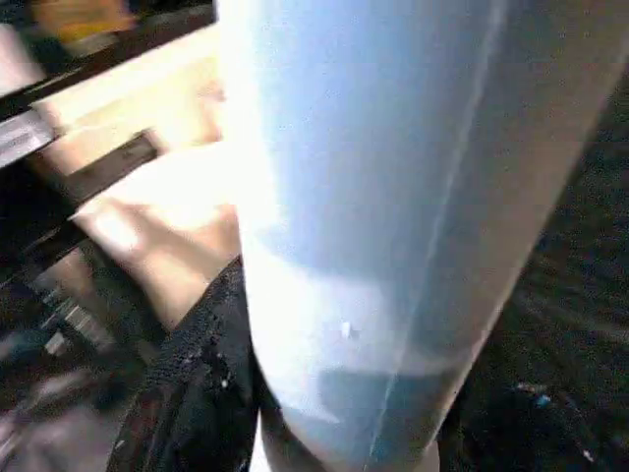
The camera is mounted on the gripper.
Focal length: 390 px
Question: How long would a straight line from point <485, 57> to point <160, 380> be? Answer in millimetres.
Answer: 63

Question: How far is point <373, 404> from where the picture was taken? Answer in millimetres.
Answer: 65

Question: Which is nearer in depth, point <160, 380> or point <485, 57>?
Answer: point <485, 57>

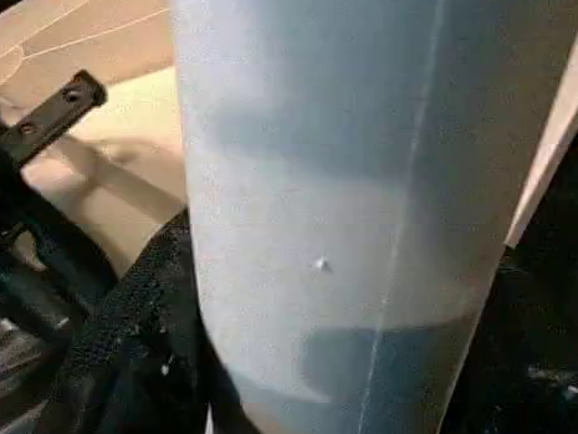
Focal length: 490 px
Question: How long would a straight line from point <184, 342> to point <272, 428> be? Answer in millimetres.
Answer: 18

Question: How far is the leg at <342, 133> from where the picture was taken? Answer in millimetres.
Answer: 45

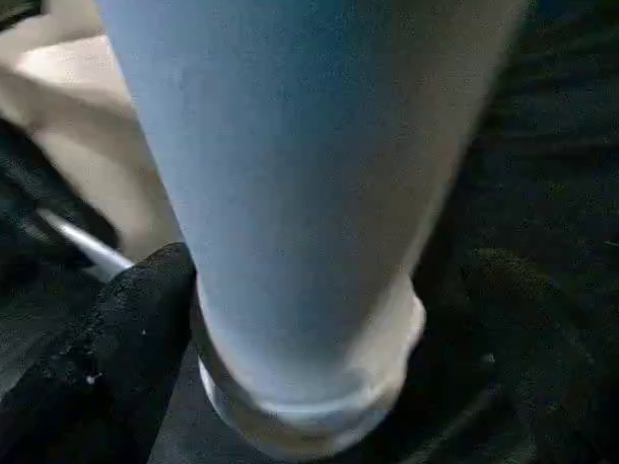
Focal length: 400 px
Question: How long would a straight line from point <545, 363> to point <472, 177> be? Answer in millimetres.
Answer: 124

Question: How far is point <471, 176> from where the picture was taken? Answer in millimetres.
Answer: 181

